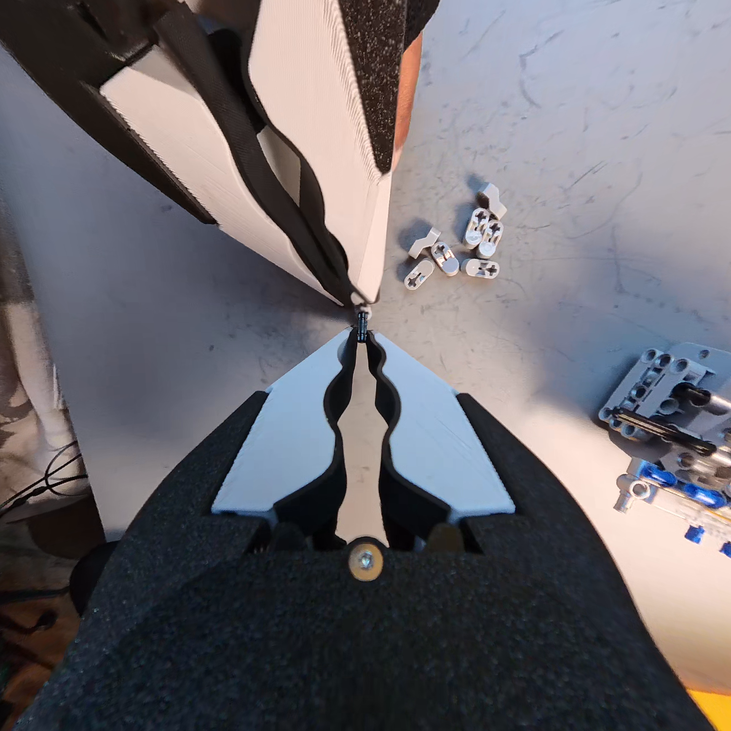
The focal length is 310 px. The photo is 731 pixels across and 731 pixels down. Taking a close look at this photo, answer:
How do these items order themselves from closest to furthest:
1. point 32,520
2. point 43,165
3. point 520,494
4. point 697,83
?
point 520,494, point 697,83, point 43,165, point 32,520

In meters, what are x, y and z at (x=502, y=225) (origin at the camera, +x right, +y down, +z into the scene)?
(0.060, -0.062, 0.135)

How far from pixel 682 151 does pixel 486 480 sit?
0.526 ft

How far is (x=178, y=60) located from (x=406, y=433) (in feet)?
0.348

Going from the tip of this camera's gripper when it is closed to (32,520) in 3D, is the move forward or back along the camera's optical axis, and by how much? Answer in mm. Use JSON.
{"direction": "forward", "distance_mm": 191}

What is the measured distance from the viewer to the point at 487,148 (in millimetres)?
131

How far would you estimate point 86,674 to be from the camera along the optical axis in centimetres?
4.3

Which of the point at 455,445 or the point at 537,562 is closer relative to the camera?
the point at 537,562

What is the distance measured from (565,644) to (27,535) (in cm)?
203.5

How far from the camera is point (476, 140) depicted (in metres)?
0.131

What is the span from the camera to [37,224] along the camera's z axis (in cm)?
16.2

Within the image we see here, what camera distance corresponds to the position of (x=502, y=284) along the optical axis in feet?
0.481

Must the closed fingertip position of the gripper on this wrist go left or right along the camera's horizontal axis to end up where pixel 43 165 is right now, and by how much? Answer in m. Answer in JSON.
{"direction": "left", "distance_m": 0.161}

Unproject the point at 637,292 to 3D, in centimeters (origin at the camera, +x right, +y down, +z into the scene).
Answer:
(12.5, -3.3, 14.1)

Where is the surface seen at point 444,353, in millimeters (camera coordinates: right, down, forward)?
(41, -6, 160)

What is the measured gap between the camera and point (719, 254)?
0.133m

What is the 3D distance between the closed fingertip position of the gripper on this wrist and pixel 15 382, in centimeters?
22.1

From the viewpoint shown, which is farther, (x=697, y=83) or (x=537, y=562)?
(x=697, y=83)

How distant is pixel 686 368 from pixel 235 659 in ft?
0.560

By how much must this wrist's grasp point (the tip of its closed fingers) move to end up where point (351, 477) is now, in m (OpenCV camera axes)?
(-0.009, 0.083, 0.035)

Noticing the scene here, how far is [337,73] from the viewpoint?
69mm

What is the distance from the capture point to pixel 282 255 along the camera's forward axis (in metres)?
0.116

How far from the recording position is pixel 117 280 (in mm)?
168

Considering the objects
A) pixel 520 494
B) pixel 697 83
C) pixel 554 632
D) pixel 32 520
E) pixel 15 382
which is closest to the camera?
pixel 554 632

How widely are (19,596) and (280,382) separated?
2.007m

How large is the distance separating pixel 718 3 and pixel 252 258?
205 millimetres

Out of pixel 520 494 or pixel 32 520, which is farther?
pixel 32 520
